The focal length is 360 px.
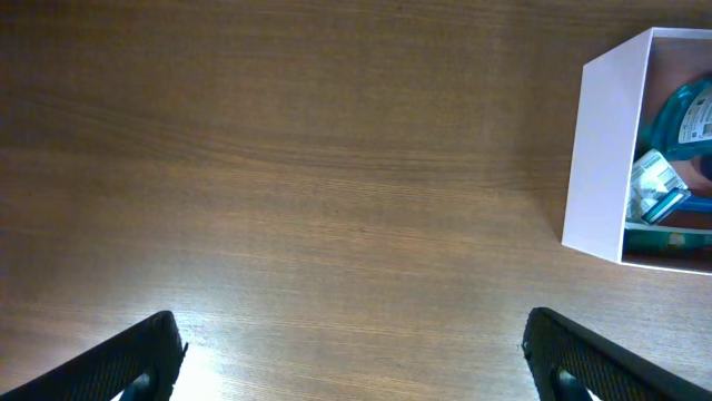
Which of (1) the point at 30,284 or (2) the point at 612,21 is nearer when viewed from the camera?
(2) the point at 612,21

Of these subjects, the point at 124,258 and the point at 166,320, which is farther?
the point at 124,258

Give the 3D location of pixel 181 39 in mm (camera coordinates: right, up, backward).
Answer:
(-198, 182, -404)

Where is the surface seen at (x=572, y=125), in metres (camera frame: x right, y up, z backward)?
(0.227, 0.081, -0.379)

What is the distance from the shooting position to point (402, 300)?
1.312 ft

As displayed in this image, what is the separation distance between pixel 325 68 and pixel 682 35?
1.031 feet

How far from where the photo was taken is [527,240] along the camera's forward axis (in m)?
0.39

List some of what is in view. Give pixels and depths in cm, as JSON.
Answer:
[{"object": "small packet", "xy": [652, 183], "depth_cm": 34.7}, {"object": "container", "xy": [602, 145], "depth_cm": 32.7}]

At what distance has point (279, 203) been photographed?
15.92 inches

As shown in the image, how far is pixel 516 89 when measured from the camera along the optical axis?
0.38 m

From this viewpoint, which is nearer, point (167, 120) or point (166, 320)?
point (166, 320)

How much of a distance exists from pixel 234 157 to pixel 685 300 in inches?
20.12

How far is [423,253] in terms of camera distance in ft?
1.30

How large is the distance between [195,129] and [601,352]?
0.42 meters

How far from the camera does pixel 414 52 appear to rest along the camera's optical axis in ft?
1.27

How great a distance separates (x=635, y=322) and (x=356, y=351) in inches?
11.95

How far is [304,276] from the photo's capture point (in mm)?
406

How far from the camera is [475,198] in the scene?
1.278 ft
